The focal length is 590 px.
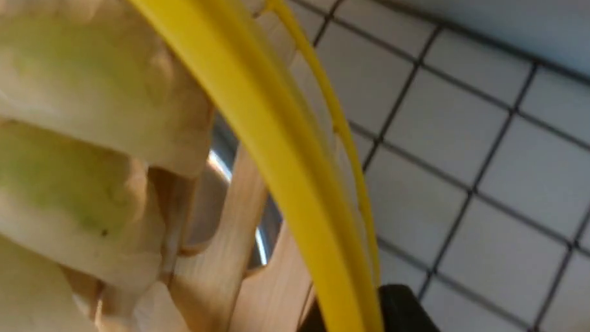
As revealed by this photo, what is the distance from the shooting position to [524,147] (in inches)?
9.99

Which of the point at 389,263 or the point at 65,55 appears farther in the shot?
the point at 389,263

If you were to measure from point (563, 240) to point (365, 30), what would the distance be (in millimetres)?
131

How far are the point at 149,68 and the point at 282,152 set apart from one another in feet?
0.193

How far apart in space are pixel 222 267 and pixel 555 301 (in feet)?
0.546

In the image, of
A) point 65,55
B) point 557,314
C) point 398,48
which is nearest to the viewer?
point 65,55

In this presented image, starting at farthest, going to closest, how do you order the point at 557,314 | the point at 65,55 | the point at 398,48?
1. the point at 398,48
2. the point at 557,314
3. the point at 65,55

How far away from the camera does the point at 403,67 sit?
10.72 inches

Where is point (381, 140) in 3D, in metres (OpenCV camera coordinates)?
(0.040, -0.012, 0.270)

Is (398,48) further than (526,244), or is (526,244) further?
(398,48)

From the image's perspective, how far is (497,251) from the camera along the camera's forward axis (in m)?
0.250

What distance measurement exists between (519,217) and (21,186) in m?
0.200

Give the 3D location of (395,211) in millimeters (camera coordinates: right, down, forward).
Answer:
(46, 21, 263)

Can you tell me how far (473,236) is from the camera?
254 millimetres

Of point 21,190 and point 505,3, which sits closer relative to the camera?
point 21,190

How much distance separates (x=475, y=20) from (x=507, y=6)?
2.3 centimetres

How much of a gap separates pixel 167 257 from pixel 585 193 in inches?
7.32

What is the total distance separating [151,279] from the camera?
0.144 meters

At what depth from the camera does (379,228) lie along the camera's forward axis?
26.3 centimetres

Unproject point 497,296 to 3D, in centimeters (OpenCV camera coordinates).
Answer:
(8.7, 5.7, 24.8)

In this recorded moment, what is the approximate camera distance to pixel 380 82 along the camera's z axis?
273 mm

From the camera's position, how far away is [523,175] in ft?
0.828

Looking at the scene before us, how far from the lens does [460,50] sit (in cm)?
26.7
